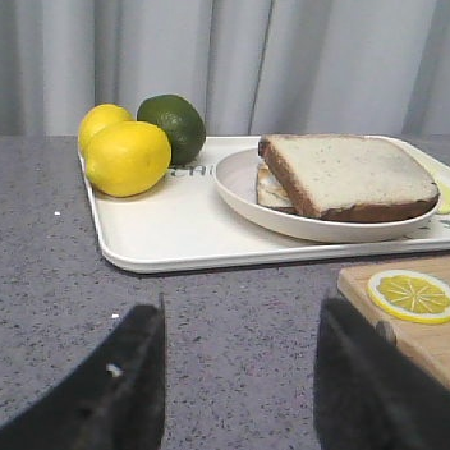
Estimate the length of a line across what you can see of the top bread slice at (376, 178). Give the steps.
Actual span ≈ 13.7 cm
Edge pixels: (276, 178), (432, 178)
Apparent span = 432 - 276 = 156 px
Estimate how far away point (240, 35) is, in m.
0.71
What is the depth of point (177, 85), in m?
0.71
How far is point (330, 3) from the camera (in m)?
0.78
